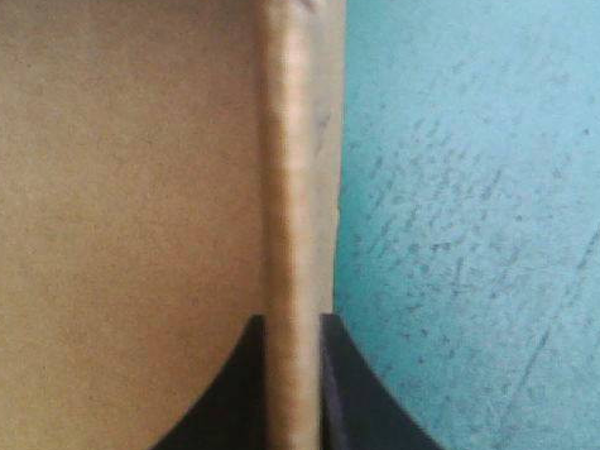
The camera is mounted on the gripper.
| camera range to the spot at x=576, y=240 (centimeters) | 27 |
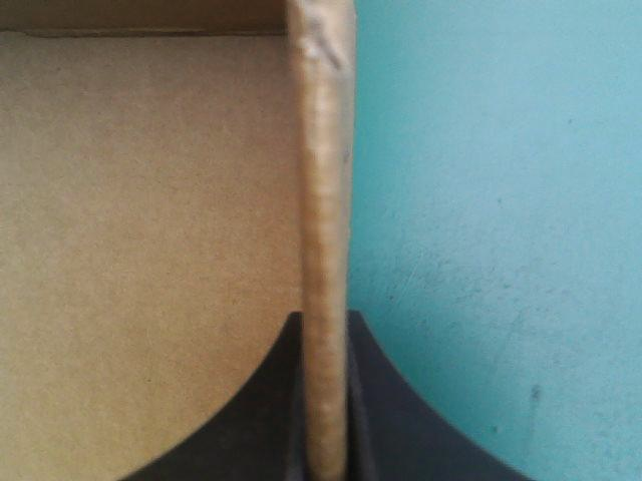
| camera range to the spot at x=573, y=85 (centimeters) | 41 |
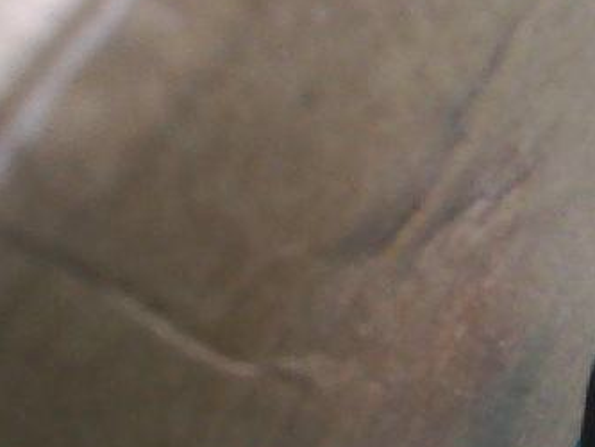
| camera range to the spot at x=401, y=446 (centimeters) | 10 |
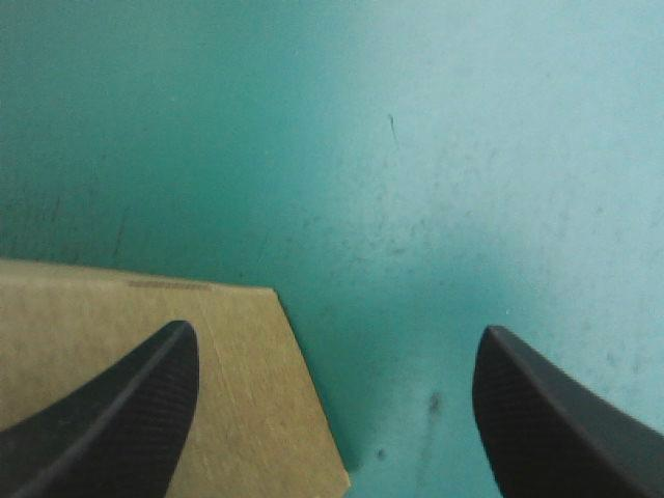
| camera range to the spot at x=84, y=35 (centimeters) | 32 |
